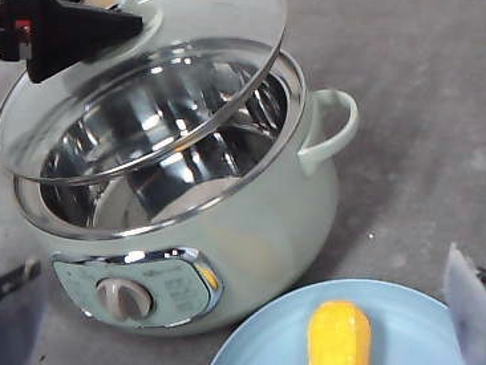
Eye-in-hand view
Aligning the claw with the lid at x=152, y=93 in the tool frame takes 9 centimeters to the left and 7 centimeters down.
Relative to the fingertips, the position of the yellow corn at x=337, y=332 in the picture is lower.
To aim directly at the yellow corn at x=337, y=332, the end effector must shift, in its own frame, down.
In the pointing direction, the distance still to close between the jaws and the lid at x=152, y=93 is 42 centimeters.
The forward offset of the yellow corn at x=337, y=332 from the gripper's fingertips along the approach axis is 21 centimeters.
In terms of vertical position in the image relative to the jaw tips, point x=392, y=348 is further down.
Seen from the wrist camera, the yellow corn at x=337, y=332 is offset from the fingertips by 6 centimeters to the right.
